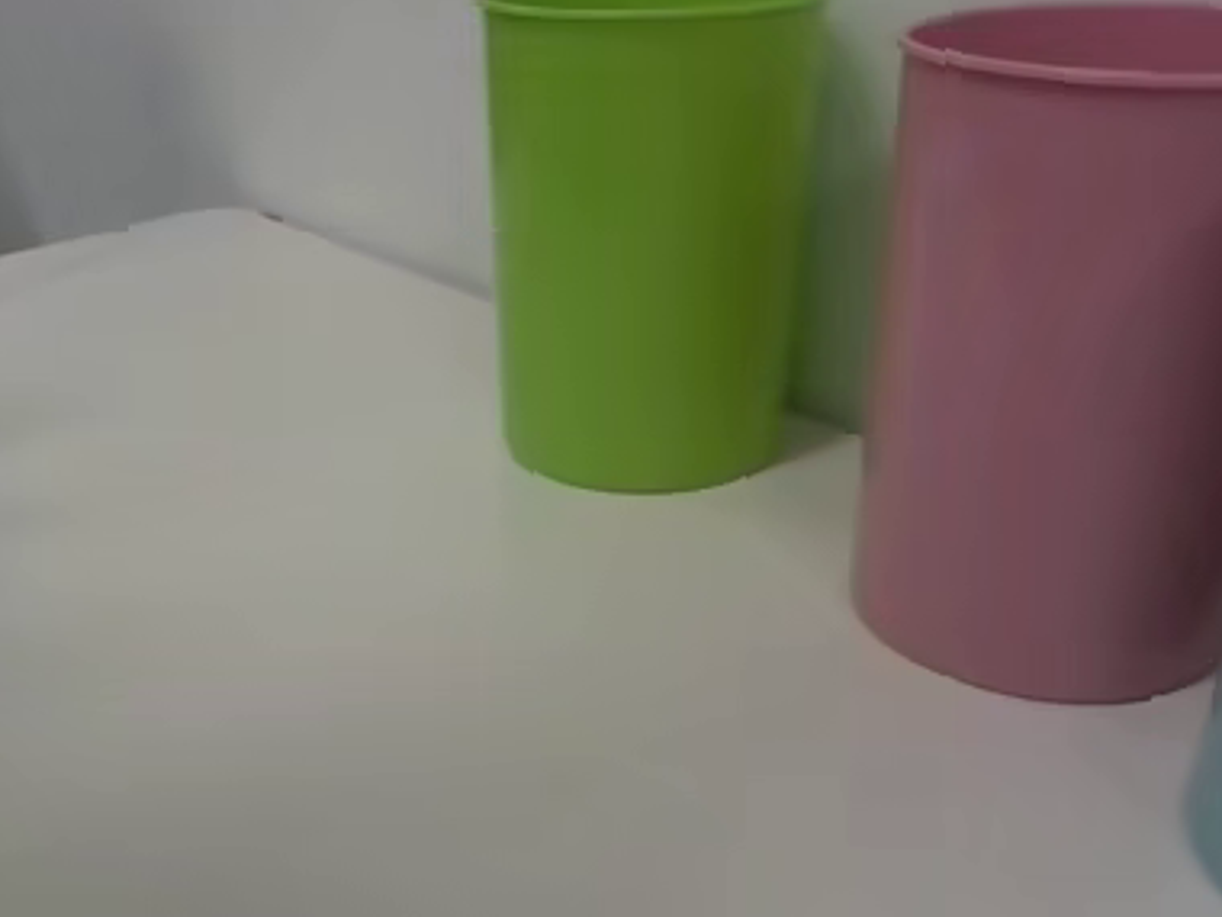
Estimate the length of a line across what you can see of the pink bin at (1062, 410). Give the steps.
Actual size: about 26.7 cm
Edges: (1054, 8), (1054, 699)
Apparent size = 699 - 8 = 691 px
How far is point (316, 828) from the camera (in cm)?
43.9
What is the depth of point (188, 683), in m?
0.515
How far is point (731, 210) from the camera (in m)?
0.572
